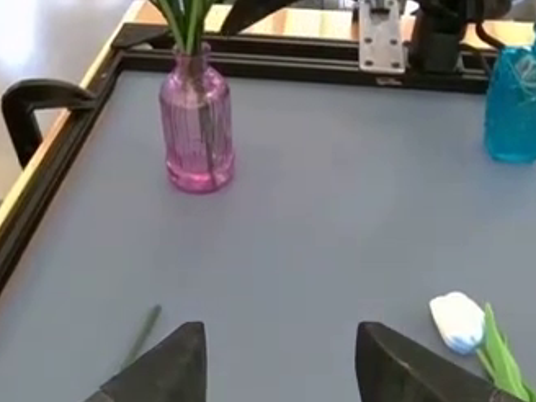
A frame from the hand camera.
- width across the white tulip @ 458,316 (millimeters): 33
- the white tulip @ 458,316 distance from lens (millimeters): 368
